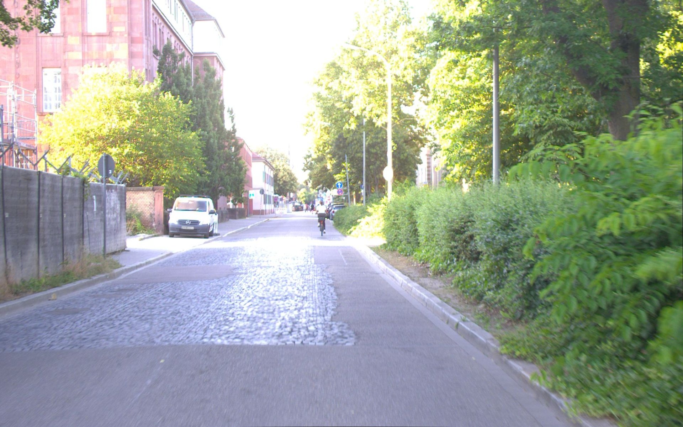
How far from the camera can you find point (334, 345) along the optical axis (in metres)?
13.8

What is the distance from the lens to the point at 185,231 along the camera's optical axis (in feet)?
184

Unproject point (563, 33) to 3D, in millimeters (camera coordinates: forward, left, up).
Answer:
(23601, -4336, 3376)

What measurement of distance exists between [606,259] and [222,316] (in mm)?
9342

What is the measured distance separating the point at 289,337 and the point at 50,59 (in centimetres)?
5865

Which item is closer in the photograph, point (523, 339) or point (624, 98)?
point (523, 339)

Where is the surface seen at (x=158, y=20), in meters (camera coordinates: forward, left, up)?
(72.57, 10.78, 11.16)

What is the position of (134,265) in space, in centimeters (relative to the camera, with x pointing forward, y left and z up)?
(3465, 582, -160)

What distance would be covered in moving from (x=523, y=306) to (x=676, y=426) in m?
6.36

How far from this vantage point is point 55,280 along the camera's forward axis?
23.4 m

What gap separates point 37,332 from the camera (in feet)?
54.5

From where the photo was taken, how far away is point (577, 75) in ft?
85.7

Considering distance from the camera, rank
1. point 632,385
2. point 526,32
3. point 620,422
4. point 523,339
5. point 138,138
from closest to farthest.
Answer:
point 620,422, point 632,385, point 523,339, point 526,32, point 138,138

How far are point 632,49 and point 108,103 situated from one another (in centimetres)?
3745

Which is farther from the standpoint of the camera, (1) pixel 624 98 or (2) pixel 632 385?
(1) pixel 624 98

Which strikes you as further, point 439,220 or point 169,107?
point 169,107

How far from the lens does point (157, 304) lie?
20796 mm

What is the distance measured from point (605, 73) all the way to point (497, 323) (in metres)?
10.3

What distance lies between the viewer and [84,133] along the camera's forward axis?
193 ft

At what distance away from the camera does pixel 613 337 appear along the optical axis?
9.12 m

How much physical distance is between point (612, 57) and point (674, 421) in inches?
705

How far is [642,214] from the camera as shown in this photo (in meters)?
9.33

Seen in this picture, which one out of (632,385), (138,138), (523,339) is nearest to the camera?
(632,385)
